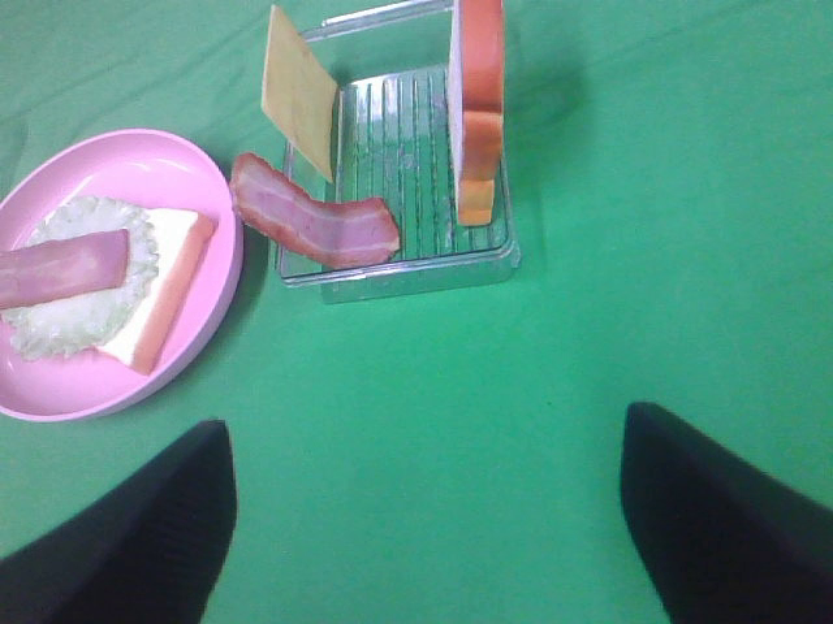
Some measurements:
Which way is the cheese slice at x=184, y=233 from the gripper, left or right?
left
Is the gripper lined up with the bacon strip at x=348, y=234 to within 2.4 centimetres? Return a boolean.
false
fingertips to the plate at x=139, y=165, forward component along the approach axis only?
37.5 centimetres
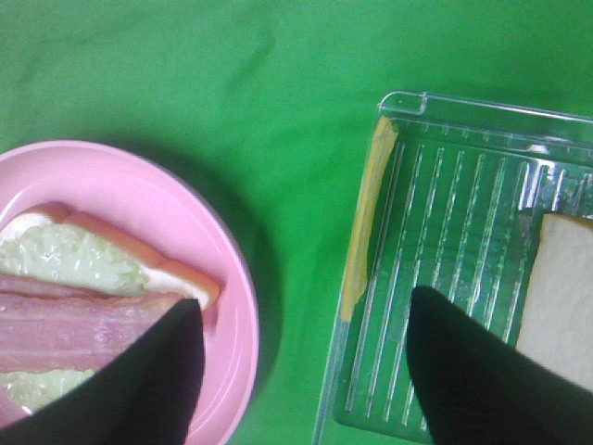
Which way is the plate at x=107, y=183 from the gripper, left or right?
left
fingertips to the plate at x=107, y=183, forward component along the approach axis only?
16.4 centimetres
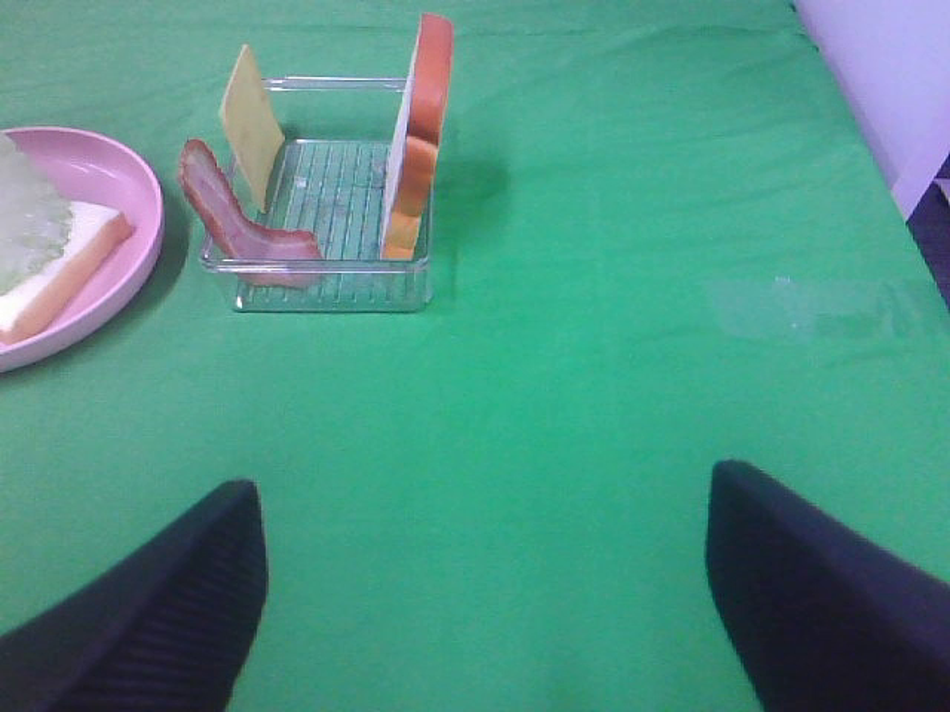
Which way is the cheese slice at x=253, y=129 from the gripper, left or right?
left
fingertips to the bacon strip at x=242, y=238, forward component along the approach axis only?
35.7 centimetres
